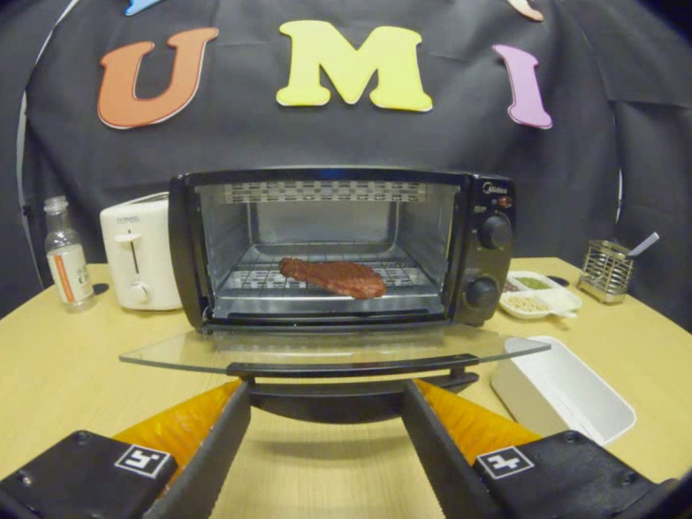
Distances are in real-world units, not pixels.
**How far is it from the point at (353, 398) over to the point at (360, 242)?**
approx. 37.6 cm

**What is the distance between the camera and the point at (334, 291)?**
approx. 31.3 cm

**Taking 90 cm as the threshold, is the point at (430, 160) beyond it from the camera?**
no

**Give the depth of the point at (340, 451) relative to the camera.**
approx. 17.7 cm

